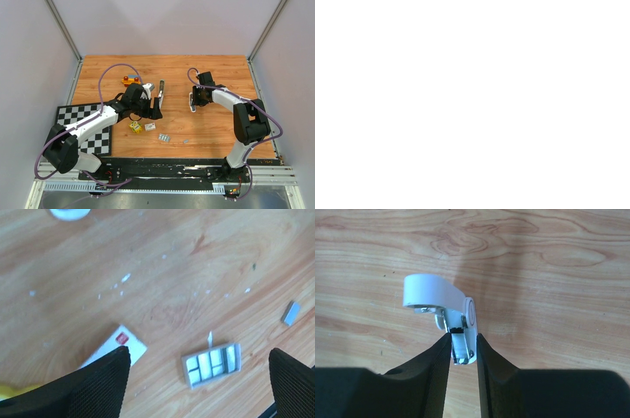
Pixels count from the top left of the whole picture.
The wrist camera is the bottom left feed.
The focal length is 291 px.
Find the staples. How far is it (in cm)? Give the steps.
Pixel: (211, 364)
Opposite edges: (184, 373), (240, 355)
Span in the image = √((240 − 184)² + (373 − 355)²) = 59 px
Real span ≈ 6.0 cm
Depth = focal length × real span / span in the image = 291 × 6.0 / 59 = 29.6 cm
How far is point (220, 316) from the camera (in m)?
0.291
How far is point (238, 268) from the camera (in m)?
0.292
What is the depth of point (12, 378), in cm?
21.4
